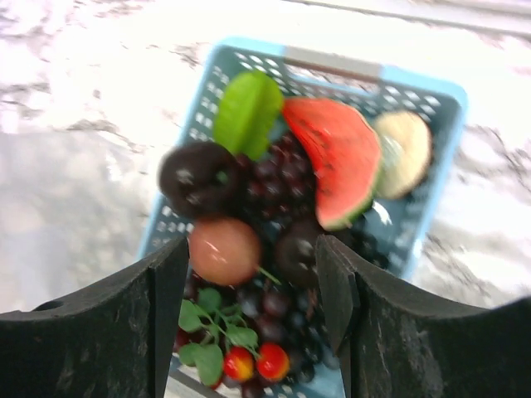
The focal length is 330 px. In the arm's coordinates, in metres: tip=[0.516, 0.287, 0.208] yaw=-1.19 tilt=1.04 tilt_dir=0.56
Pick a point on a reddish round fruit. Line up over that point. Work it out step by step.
Reddish round fruit: at (222, 249)
Where the gripper would land: (295, 242)
Gap right in the picture ≈ -0.058 m
Gap up in the picture ≈ -0.006 m
Picture right, in the arm's axes = (cos(yaw), sin(yaw)) = (cos(-1.19), sin(-1.19)) = (0.372, -0.928)
Picture up, in the arm's axes = (-sin(yaw), cos(yaw)) = (0.928, 0.372)
Move = gap right * picture right + gap up * picture up = -0.058 * (0.372, -0.928) + (-0.006) * (0.928, 0.372) = (-0.027, 0.052) m
Goal = tip + move = (0.516, 0.287) + (-0.027, 0.052) = (0.489, 0.339) m
Distance to move = sqrt((-0.027)^2 + 0.052^2) = 0.059 m
Lined up to begin with (within 0.02 m)? 0.059 >= 0.02, so no
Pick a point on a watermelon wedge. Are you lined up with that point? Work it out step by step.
Watermelon wedge: at (336, 158)
Where the gripper would land: (295, 242)
Gap right in the picture ≈ 0.032 m
Gap up in the picture ≈ 0.066 m
Picture right, in the arm's axes = (cos(yaw), sin(yaw)) = (cos(-1.19), sin(-1.19)) = (0.372, -0.928)
Picture up, in the arm's axes = (-sin(yaw), cos(yaw)) = (0.928, 0.372)
Move = gap right * picture right + gap up * picture up = 0.032 * (0.372, -0.928) + 0.066 * (0.928, 0.372) = (0.073, -0.005) m
Goal = tip + move = (0.516, 0.287) + (0.073, -0.005) = (0.589, 0.282) m
Distance to move = sqrt(0.073^2 + (-0.005)^2) = 0.073 m
Lined up (within 0.02 m)? 0.073 >= 0.02, so no
